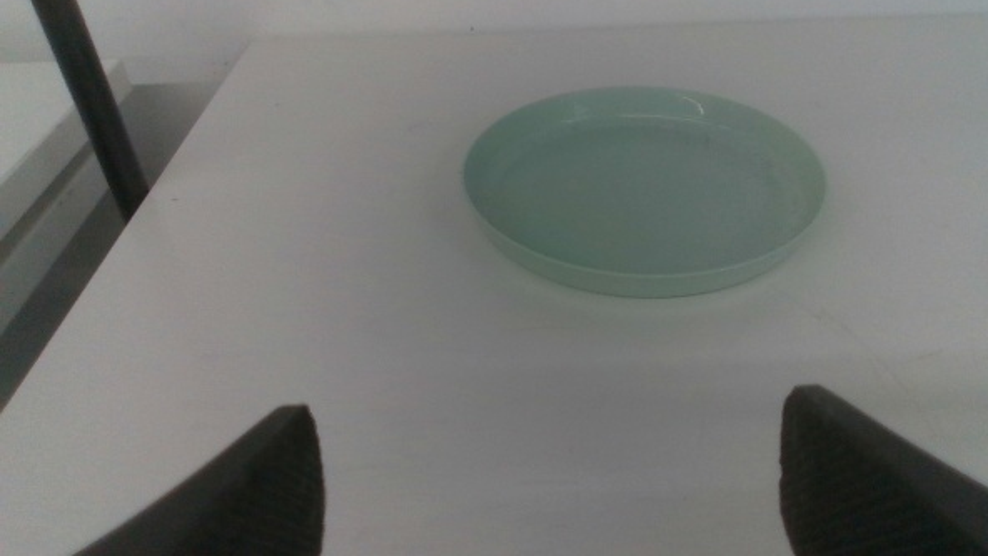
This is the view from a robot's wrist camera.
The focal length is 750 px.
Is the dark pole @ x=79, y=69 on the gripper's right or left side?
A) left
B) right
A) left
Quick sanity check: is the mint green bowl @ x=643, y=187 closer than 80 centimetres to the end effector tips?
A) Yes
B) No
A) Yes
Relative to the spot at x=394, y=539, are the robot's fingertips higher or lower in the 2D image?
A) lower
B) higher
B) higher
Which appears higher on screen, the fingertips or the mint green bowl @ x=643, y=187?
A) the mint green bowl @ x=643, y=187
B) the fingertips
A) the mint green bowl @ x=643, y=187
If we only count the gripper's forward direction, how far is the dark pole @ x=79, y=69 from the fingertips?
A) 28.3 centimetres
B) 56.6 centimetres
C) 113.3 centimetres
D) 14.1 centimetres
A) 28.3 centimetres
